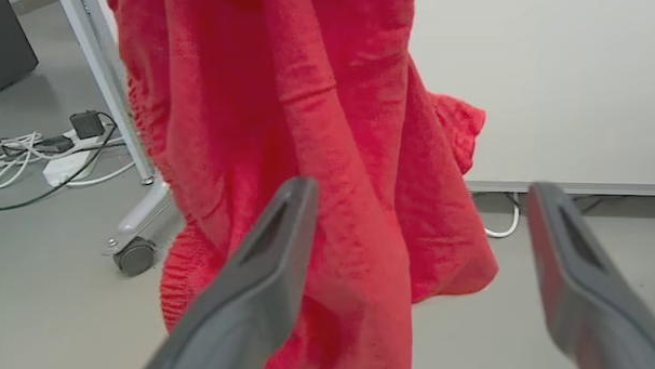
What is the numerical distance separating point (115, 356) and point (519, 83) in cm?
68.2

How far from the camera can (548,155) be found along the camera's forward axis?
74.8 cm

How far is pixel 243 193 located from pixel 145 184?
3.635ft

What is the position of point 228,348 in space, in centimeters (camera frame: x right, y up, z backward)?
(-1.3, -2.2, -7.5)

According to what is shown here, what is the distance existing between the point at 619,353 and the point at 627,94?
0.705 m

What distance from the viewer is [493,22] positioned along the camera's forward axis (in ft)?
2.175

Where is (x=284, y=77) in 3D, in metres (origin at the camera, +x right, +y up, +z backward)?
(-0.011, 0.028, -0.141)

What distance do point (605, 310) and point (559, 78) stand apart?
26.85 inches

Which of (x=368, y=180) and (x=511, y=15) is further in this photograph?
(x=511, y=15)

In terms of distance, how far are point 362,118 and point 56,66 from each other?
7.471 ft

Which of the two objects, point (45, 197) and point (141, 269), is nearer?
point (141, 269)

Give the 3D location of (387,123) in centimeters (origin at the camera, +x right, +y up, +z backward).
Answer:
(1.7, 1.8, -15.3)

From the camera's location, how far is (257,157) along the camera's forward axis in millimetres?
158

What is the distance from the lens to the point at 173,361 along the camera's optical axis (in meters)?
0.072

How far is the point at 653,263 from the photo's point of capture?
695 mm

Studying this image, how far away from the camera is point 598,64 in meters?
0.641

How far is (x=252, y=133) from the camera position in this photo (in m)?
0.156

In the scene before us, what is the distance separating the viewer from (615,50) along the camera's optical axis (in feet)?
2.046

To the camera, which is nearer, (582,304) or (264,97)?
(582,304)

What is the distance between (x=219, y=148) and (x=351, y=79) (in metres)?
0.042

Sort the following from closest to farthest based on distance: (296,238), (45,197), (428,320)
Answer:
(296,238)
(428,320)
(45,197)

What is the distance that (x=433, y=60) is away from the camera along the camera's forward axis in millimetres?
726

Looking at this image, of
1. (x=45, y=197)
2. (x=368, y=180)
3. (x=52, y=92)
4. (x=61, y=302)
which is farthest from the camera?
(x=52, y=92)
